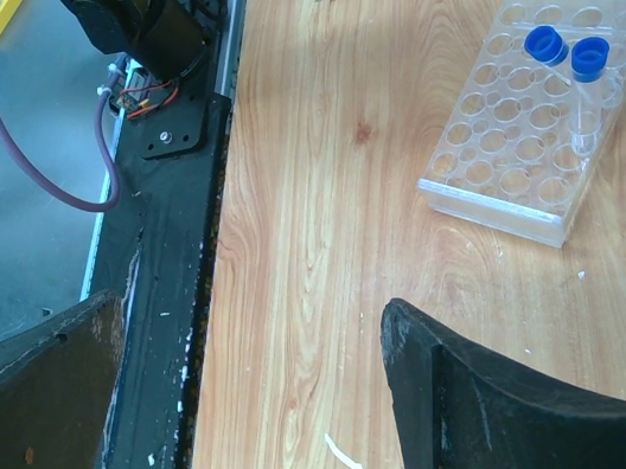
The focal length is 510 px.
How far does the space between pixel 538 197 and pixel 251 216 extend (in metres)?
0.197

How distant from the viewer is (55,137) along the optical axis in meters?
0.532

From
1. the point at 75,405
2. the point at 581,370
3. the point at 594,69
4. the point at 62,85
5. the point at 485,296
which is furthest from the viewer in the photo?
the point at 62,85

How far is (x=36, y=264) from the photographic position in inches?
18.73

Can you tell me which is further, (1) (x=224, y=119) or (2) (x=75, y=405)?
(1) (x=224, y=119)

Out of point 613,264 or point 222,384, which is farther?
point 222,384

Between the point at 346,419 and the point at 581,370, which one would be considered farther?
the point at 346,419

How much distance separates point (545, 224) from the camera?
0.844ft

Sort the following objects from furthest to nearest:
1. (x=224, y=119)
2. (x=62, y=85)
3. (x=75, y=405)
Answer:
(x=62, y=85)
(x=224, y=119)
(x=75, y=405)

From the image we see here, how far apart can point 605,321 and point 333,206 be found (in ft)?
0.554

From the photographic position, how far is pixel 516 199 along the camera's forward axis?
26.4 centimetres

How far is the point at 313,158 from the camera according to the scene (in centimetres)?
36.9

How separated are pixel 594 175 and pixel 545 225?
0.050 m

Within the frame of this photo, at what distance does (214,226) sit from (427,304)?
0.184 metres

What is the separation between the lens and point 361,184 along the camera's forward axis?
345 mm

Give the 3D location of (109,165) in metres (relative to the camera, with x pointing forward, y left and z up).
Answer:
(0.465, 0.192, 0.065)

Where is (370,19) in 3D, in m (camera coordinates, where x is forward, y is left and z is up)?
(0.387, -0.042, 0.161)

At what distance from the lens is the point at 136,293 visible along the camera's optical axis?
0.403m

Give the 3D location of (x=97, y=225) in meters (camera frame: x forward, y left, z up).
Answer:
(0.450, 0.197, 0.008)

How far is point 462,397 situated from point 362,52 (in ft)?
1.101

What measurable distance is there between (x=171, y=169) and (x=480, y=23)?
0.260m

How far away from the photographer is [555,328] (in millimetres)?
267

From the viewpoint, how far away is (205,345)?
360 millimetres
